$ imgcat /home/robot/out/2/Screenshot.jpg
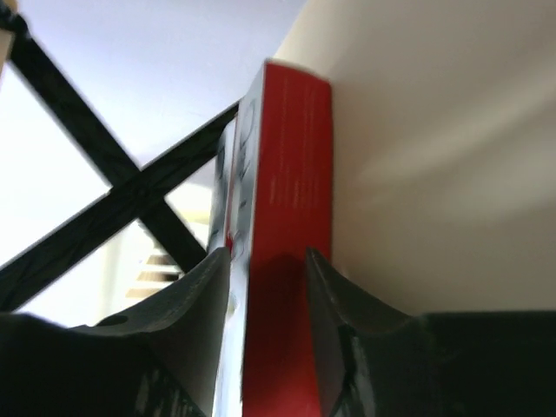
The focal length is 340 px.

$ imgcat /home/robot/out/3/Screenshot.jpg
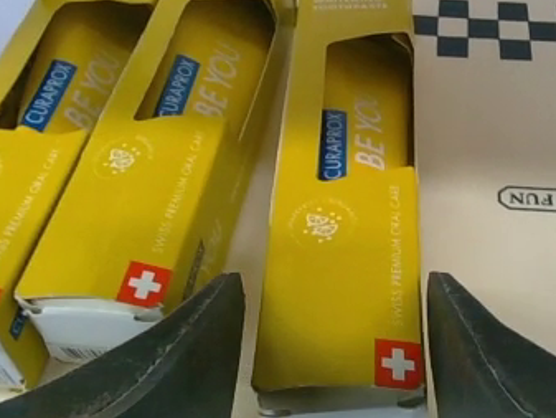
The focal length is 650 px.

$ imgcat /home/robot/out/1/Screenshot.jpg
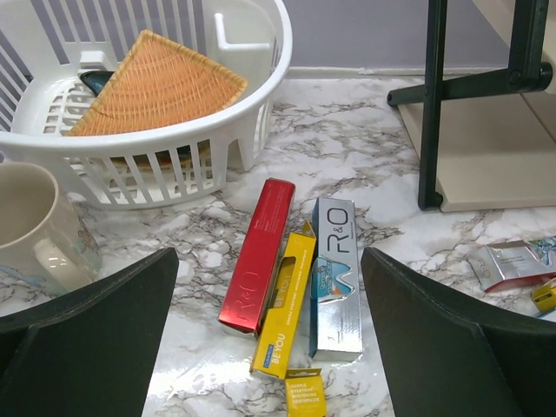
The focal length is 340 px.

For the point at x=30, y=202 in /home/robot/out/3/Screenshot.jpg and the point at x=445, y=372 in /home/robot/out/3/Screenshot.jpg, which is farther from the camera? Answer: the point at x=30, y=202 in /home/robot/out/3/Screenshot.jpg
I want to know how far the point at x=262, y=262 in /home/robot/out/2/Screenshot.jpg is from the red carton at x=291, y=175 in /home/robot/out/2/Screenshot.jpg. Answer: 43 mm
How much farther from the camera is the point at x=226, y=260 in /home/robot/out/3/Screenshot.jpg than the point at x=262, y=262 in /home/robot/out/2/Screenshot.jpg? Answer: 36 mm
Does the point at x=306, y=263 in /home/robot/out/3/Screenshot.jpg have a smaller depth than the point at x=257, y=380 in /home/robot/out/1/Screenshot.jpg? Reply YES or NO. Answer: YES
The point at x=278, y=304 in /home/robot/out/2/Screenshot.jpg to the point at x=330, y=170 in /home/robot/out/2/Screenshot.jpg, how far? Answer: 69 mm
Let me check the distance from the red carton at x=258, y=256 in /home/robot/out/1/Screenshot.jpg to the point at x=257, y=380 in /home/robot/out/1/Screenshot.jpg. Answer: 131 mm
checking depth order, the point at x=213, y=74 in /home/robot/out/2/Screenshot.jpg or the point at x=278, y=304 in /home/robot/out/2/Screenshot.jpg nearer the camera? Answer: the point at x=278, y=304 in /home/robot/out/2/Screenshot.jpg
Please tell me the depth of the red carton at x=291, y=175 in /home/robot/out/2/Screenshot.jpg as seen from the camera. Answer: 162 mm
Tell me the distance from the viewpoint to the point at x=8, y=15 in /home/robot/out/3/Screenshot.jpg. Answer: 527 mm
